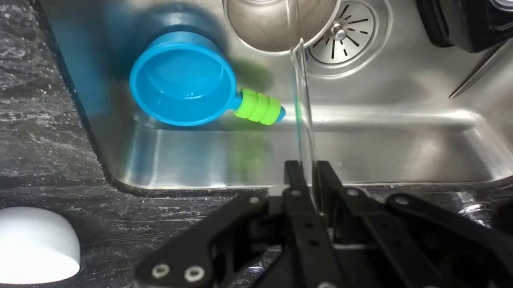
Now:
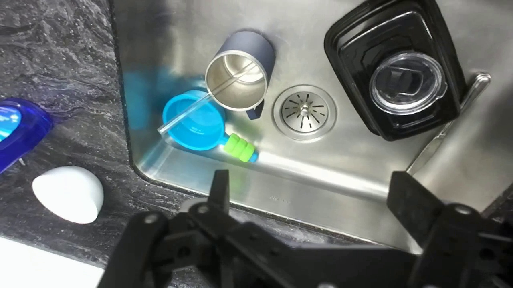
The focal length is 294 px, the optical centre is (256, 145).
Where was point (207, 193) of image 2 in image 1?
[237, 187]
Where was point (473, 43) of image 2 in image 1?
out of view
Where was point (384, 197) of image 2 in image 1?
[435, 122]
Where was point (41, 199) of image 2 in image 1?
out of view
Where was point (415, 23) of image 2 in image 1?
out of view
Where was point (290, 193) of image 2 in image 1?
[337, 151]
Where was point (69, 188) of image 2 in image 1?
[16, 251]
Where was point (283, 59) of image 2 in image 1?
out of view
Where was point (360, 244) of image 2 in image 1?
[437, 189]
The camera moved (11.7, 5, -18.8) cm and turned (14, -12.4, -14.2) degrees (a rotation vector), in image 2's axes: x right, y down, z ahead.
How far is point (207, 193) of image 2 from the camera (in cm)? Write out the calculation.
Match in image 1: (237, 187)
Lens distortion: small
Without the rotation = (237, 187) rotated by (-14, 12.4, 14.2) degrees = (282, 266)
Parallax in x = 282 - 207 = 75 px
Pixels from centre = 282 - 256 = 26 px
Depth = (focal length * move right - pixels from centre * move ahead) / parallax = (294 * 11.7 - 26 * (-18.8)) / 75 = (3439.8 - (-488.8)) / 75 = 3928.6 / 75 = 52.4 cm
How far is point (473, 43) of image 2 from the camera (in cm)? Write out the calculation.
Match in image 1: out of view, so can't triangulate
Estimated depth ~ 40.2 cm
